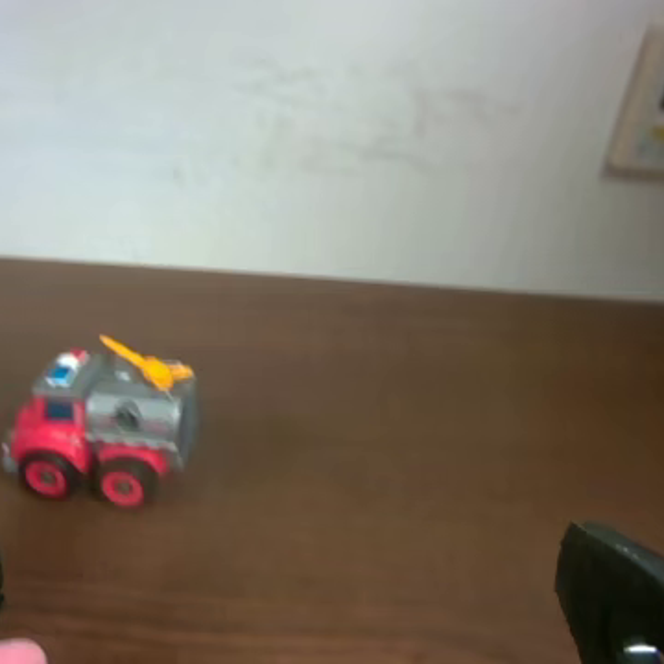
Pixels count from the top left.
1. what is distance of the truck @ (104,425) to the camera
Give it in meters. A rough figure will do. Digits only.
0.31
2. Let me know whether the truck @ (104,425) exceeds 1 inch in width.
Yes.
